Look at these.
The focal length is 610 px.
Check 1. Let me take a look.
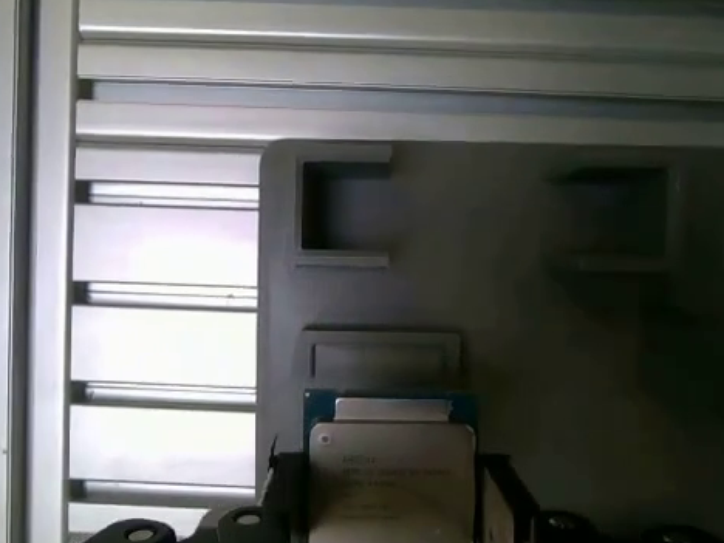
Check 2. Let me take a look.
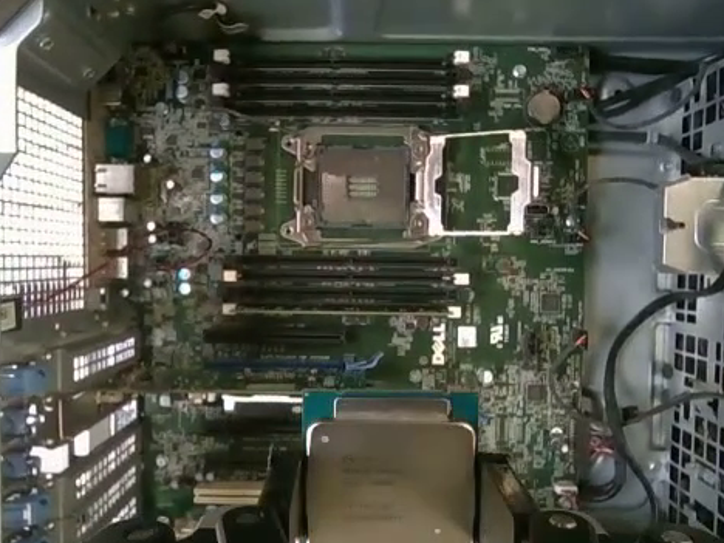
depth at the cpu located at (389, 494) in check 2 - 0.155 meters
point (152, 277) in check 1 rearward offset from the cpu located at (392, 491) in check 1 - 0.083 meters
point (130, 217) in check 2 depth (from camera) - 0.371 meters
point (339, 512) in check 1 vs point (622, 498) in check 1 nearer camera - point (339, 512) in check 1
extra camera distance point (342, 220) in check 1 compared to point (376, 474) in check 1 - 0.077 meters
